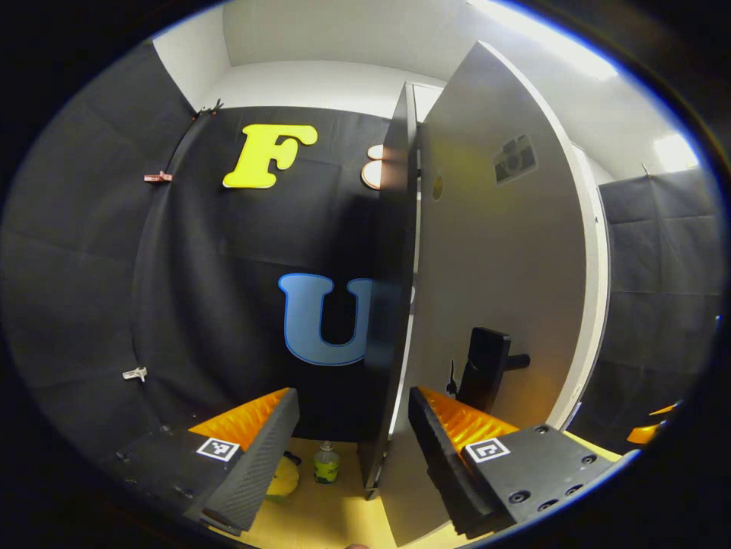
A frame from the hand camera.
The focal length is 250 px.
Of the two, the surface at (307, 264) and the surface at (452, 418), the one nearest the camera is the surface at (452, 418).
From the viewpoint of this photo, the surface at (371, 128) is 0.76 metres away.
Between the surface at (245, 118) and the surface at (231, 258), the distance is 0.63 metres.
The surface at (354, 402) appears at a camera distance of 0.69 metres.
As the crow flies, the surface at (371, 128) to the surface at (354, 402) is 1.10 metres.
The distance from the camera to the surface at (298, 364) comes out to 0.66 metres.
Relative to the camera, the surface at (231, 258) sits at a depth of 0.63 metres.
